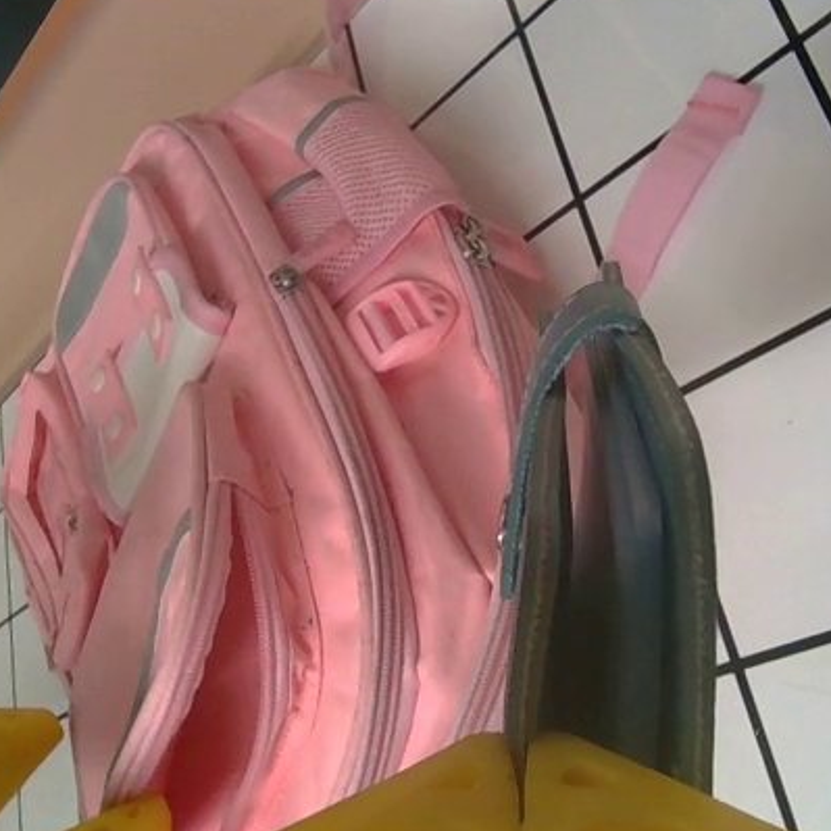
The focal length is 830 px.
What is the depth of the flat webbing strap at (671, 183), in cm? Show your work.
Real size ≈ 7.9 cm
Edges: (621, 265), (735, 81)
Apparent size = sqrt((735 - 621)^2 + (265 - 81)^2) = 216 px
Distance from the camera = focal length * real size / apparent size = 830 * 7.9 / 216 = 30.4 cm
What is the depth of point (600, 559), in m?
0.106
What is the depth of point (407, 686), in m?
0.253
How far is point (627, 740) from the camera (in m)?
0.099
